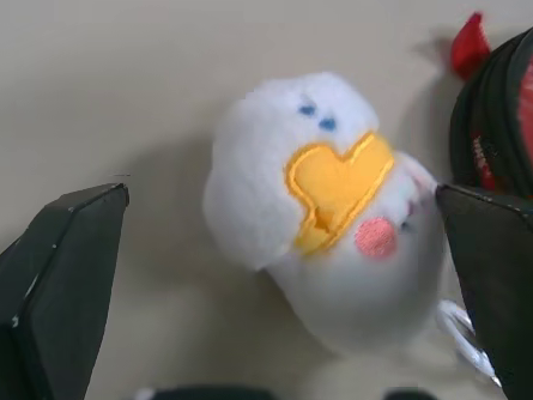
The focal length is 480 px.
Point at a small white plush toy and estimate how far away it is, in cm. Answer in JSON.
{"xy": [310, 201], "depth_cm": 10.0}
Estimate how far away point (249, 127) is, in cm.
10.8
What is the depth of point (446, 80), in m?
0.182
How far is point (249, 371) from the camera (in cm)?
11.5
